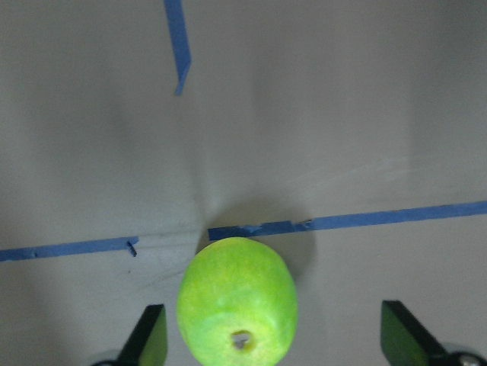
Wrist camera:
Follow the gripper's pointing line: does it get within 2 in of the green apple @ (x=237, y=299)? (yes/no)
yes
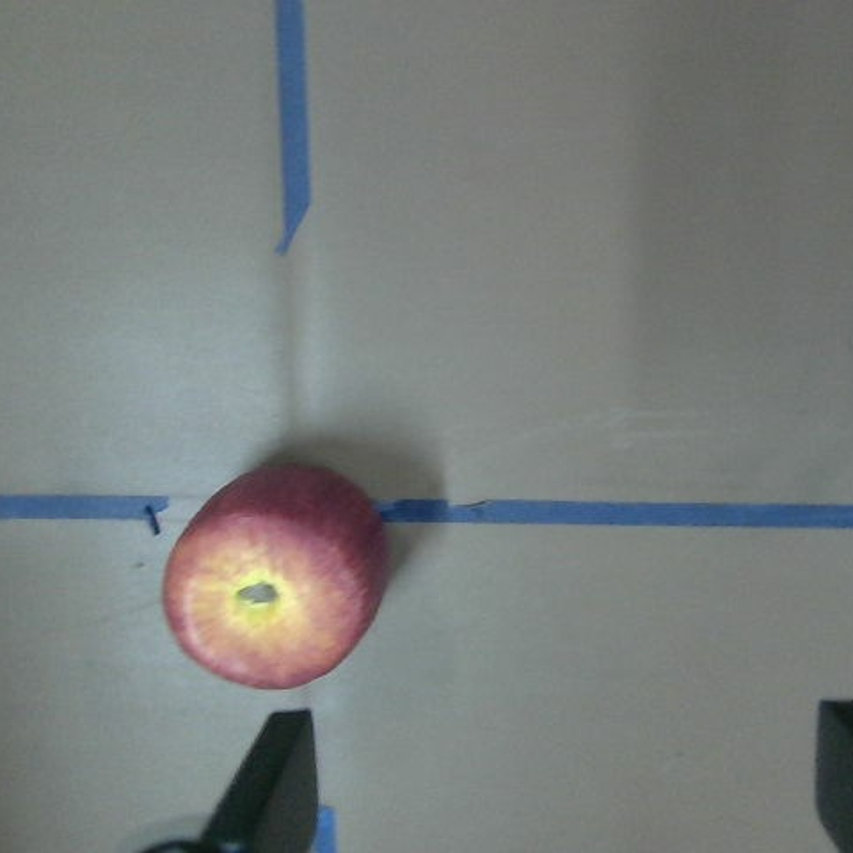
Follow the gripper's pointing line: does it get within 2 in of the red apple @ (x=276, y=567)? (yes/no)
no
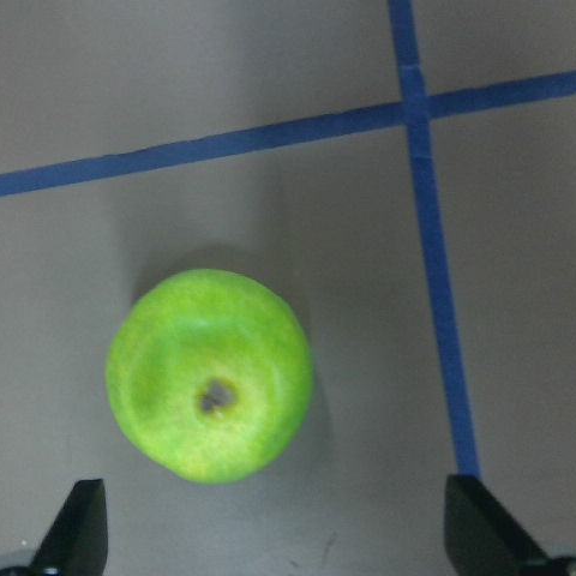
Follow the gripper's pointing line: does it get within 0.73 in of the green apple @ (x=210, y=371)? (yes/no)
no
